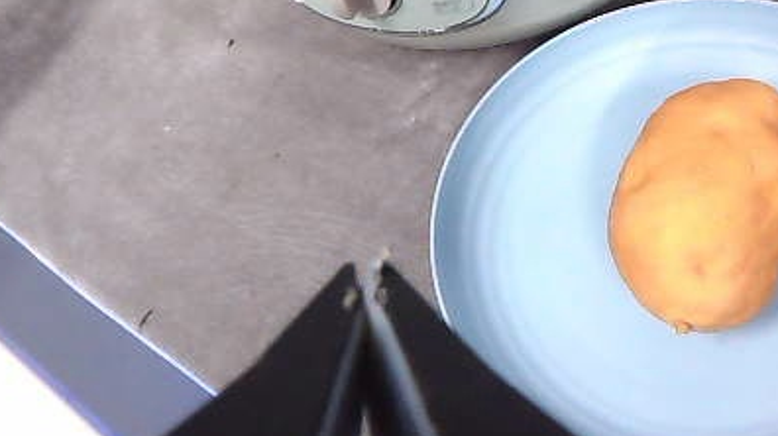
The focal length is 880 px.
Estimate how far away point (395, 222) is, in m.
0.404
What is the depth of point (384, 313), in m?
0.111
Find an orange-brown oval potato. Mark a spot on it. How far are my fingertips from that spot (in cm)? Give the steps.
Where the fingertips would meet: pixel (366, 286), depth ≈ 13.4 cm
Orange-brown oval potato: pixel (708, 197), depth ≈ 29.7 cm
Ahead = object depth − fingertip depth = 29.7 − 13.4 = 16.3 cm
Right of the fingertips ≈ 11.4 cm
Down from the fingertips ≈ 0.2 cm
Distance = √(ahead² + right² + down²) = √(16.3² + 11.4² + 0.2²) = 19.9 cm
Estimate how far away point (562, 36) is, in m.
0.388
